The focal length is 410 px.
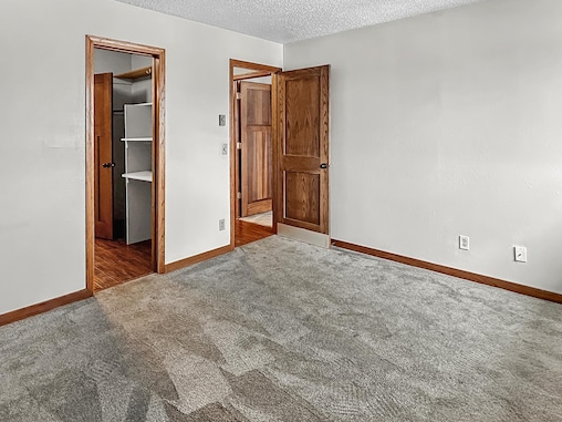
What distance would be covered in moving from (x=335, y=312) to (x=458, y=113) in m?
2.07

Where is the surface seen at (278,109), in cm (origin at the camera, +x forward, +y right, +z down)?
(500, -4, -127)

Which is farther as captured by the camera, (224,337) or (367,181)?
(367,181)

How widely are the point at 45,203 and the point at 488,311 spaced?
3.32 metres

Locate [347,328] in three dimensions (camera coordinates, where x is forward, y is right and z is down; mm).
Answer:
(2777, 439, 775)

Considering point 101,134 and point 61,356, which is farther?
point 101,134

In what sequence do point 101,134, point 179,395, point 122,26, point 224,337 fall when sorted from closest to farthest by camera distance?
point 179,395
point 224,337
point 122,26
point 101,134

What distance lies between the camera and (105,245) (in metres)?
4.68

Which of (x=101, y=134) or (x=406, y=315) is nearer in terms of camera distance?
(x=406, y=315)

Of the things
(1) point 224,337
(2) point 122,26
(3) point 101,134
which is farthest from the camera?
(3) point 101,134

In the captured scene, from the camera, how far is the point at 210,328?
273cm

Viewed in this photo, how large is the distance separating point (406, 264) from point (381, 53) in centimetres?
212

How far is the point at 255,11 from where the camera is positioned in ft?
11.7

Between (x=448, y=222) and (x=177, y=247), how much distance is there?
2547 millimetres

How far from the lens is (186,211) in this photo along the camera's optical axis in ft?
13.1

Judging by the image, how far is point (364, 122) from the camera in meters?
4.32

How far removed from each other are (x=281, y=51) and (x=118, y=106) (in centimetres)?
220

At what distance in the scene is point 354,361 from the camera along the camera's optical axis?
2.37m

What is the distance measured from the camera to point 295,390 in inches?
82.2

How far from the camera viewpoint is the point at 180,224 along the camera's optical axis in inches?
155

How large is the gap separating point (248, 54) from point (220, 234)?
202cm

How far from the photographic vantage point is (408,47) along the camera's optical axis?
3885mm

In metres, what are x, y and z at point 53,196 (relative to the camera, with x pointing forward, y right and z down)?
(2.94, -1.69, -0.11)
